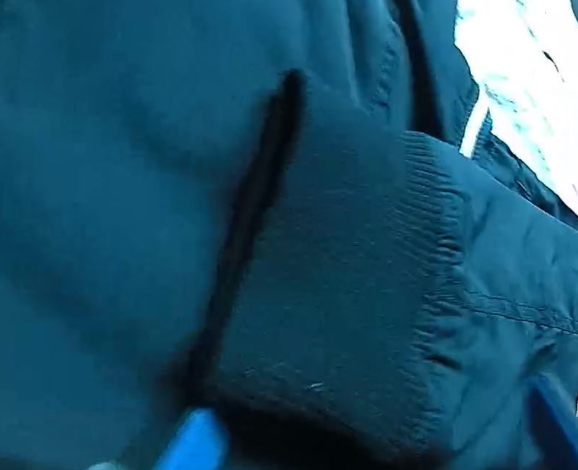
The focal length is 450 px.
(1) What's the difference between how far pixel <362, 82> is and how far the jacket at <105, 99> is from the camera?
Solution: 5.8 cm.
(2) what depth is the cuff at <352, 273> at
Solution: 10.6 cm.
(3) Checking: how far is pixel <328, 231> from my camera right now?
Solution: 10.7 cm.
